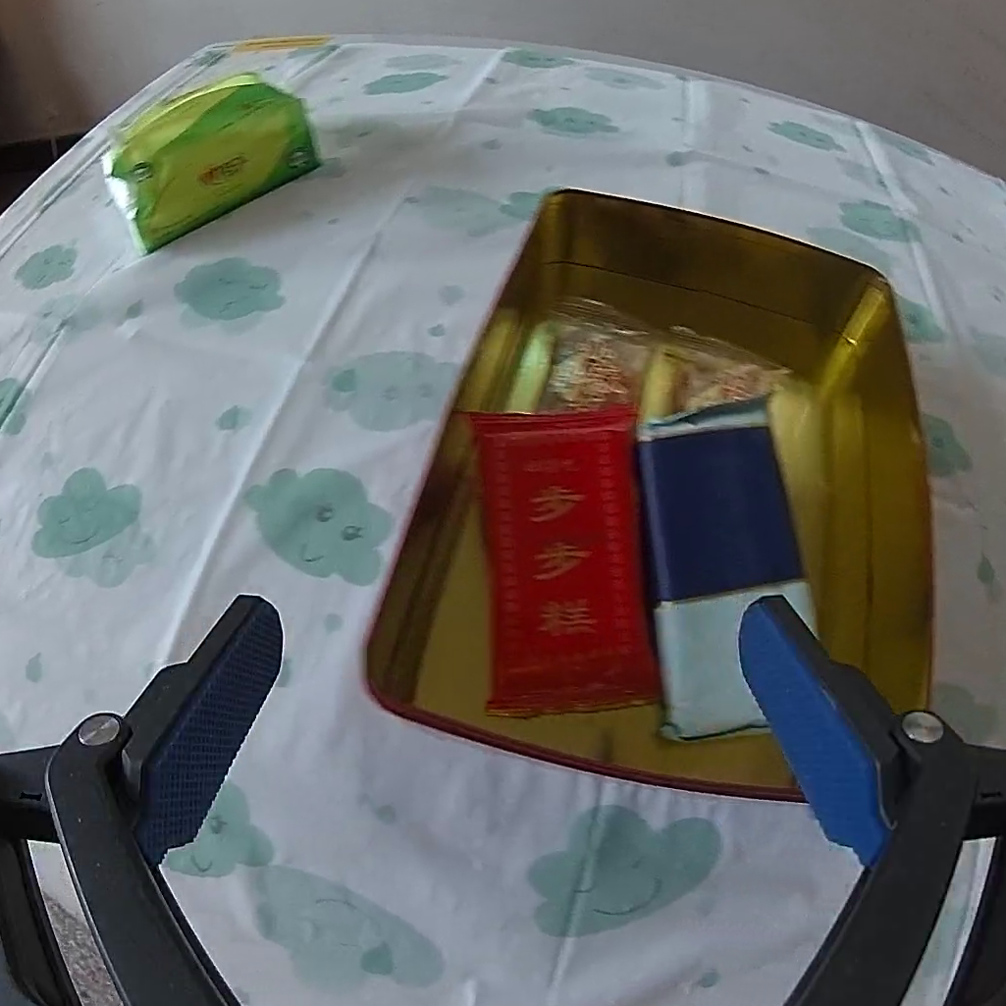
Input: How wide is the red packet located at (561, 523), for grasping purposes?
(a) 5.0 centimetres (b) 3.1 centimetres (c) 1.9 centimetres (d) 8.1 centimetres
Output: a
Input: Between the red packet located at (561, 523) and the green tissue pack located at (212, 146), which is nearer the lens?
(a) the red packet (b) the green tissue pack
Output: a
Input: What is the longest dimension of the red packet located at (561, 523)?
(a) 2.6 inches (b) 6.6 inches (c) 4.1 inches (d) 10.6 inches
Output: c
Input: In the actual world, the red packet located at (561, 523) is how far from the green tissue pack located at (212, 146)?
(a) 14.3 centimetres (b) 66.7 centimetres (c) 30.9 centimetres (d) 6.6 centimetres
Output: c
